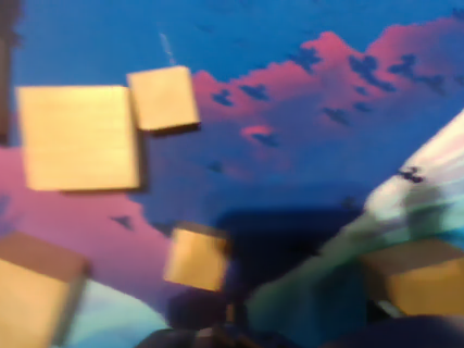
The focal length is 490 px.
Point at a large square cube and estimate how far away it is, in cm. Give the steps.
Position in the image: (78, 129)
Edges: (23, 139), (137, 136)
Size in pixels = √((137 − 23)² + (139 − 136)²) = 114 px
Physical size ≈ 5.4 cm
Depth = focal length × physical size ÷ size in pixels = 490 × 5.4 ÷ 114 = 23.2 cm
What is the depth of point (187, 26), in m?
0.279
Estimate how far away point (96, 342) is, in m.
0.299
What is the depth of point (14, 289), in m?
0.241
